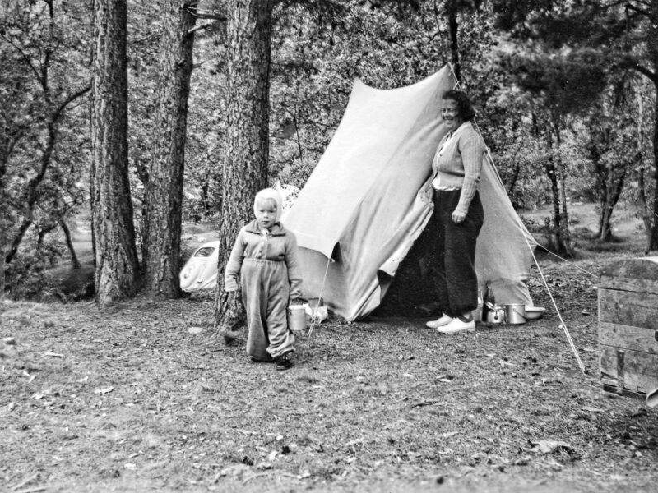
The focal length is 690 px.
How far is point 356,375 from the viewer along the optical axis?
497 centimetres

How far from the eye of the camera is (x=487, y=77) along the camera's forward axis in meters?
11.0

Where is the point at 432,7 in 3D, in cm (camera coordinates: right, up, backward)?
(164, 379, -1086)

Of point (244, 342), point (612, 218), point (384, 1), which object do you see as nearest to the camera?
point (244, 342)

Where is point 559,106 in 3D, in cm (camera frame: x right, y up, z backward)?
(376, 229, -1113)

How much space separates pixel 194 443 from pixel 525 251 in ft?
15.6

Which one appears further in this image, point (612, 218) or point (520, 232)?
point (612, 218)

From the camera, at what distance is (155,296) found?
26.0ft

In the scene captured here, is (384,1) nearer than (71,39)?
Yes

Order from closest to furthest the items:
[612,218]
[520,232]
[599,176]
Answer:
[520,232], [599,176], [612,218]

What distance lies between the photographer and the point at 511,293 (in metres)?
7.33

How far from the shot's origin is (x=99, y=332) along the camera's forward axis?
661 centimetres

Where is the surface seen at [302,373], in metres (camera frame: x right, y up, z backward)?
(-0.20, -0.93, -5.03)

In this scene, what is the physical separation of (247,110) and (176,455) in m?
3.10

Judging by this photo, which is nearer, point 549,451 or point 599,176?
point 549,451

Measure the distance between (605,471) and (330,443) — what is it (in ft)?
4.48

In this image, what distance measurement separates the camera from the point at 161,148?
8.04 m

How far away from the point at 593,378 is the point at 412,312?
9.04 feet

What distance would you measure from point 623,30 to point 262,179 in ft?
28.5

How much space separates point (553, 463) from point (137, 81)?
12207 millimetres

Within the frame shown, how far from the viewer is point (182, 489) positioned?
123 inches

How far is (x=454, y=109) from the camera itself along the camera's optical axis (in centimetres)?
629

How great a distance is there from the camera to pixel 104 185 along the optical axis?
7705 millimetres
